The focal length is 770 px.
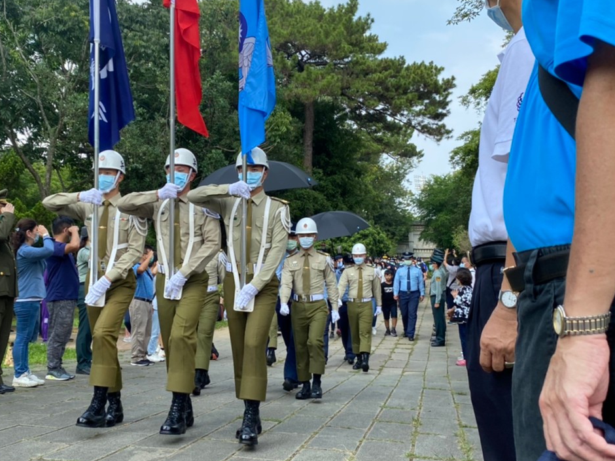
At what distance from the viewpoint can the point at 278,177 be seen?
11770 mm

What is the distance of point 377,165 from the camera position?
46290 millimetres

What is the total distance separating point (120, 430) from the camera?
5.97 meters

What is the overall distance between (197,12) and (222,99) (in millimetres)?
22064

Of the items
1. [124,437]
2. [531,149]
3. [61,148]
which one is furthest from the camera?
[61,148]

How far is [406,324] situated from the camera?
20.0m

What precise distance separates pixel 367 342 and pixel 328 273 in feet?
5.86

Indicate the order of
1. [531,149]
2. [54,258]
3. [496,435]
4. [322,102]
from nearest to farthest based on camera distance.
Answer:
[531,149]
[496,435]
[54,258]
[322,102]

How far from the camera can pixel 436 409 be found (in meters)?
7.84

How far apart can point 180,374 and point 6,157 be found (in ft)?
58.1

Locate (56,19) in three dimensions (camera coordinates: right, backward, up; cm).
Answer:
(-891, -2658, 749)

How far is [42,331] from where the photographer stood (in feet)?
45.9

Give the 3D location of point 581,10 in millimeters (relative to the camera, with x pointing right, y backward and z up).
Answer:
(448, -1301, 362)

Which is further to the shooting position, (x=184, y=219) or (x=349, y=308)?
(x=349, y=308)

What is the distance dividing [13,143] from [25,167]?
1187 millimetres

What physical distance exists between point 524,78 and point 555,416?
1545mm

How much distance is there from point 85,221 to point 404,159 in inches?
1415

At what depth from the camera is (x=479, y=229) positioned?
2.81 m

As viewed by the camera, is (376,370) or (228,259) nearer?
(228,259)

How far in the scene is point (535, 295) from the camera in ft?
5.00

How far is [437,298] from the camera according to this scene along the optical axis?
712 inches

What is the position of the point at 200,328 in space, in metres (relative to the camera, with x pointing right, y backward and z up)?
(-1.22, -8.68, -1.12)

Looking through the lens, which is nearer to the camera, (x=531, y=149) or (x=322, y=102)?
(x=531, y=149)
